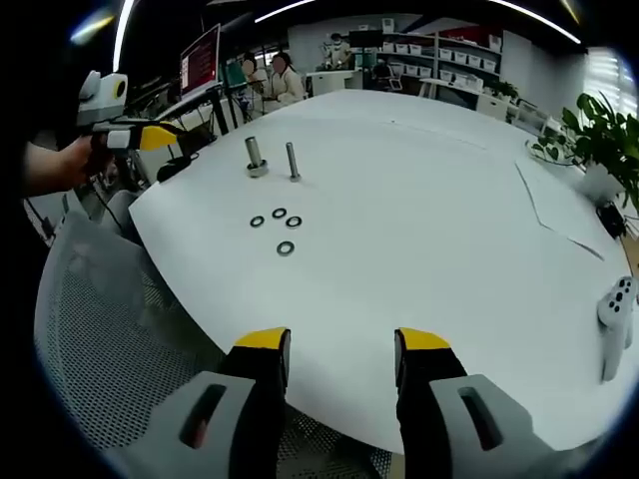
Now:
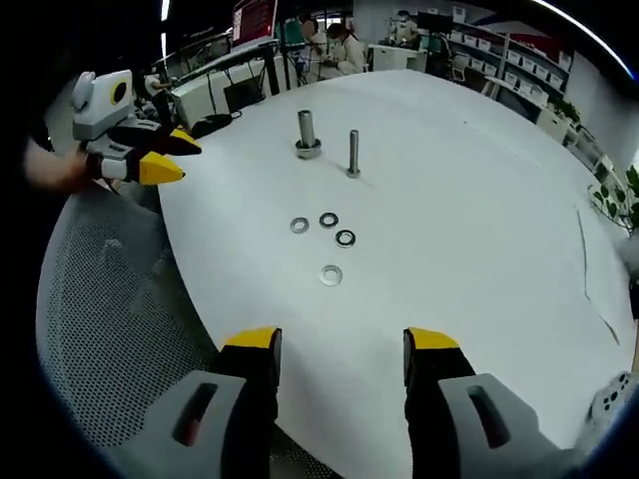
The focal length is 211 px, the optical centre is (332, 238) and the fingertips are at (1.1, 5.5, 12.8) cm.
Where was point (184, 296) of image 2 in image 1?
[176, 307]
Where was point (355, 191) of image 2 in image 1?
[299, 190]
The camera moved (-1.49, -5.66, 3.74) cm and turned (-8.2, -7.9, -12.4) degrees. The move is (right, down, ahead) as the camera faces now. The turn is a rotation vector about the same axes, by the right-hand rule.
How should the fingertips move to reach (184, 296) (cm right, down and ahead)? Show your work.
Same point in image 1: (176, 307)
Lens distortion: too large to triangulate
Depth ≈ 17.4 cm
Right of the camera ≈ -15.5 cm
Down from the camera ≈ 6.2 cm
Offset = (right, down, depth) - fingertips = (-15.5, 6.2, 17.4) - (1.1, 5.5, 12.8) = (-16.6, 0.7, 4.6) cm
Between the fingers? no
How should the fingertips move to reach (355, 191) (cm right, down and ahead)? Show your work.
Same point in image 1: (299, 190)
Lens distortion: small
Without the rotation = (299, 190) rotated by (8.2, 7.9, 12.4) degrees = (342, 155)
Disparity in y = 155 - 191 = -36 px
Pixels from centre = 155 - 238 = -83 px
Depth = (focal length · move down - pixels from centre · move ahead) / disparity = (211 · (-5.66) - (-83) · 3.74) / (-36) = (-1194.26 - (-310.42)) / (-36) = -883.84 / (-36) = 24.6 cm
Right of the camera ≈ 2.8 cm
Down from the camera ≈ -5.6 cm
Offset = (right, down, depth) - fingertips = (2.8, -5.6, 24.6) - (1.1, 5.5, 12.8) = (1.7, -11.1, 11.8) cm
Between the fingers? no
